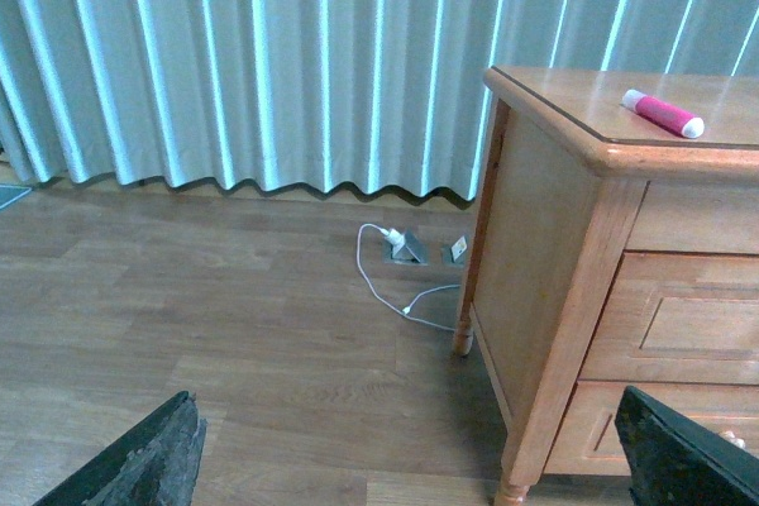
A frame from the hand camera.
The straight-line distance between the gripper tips and the wooden nightstand at x=611, y=278 is 0.422 metres.
Projected onto the approach axis, the distance from the fingertips to the pink marker at x=678, y=120 comes to 0.351 metres.
For alignment with the pink marker at x=678, y=120, the direction of travel is right.
